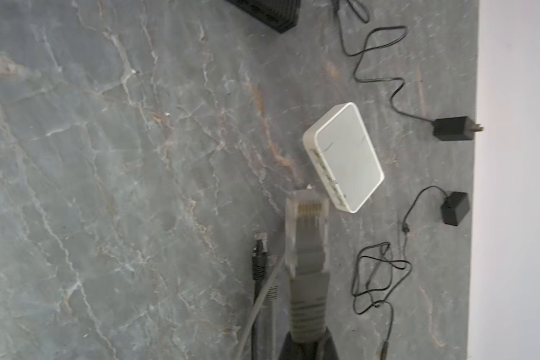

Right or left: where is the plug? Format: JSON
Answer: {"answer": "right"}
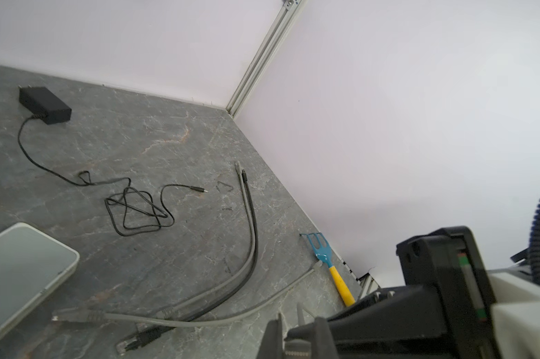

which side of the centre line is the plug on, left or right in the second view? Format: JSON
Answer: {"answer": "left"}
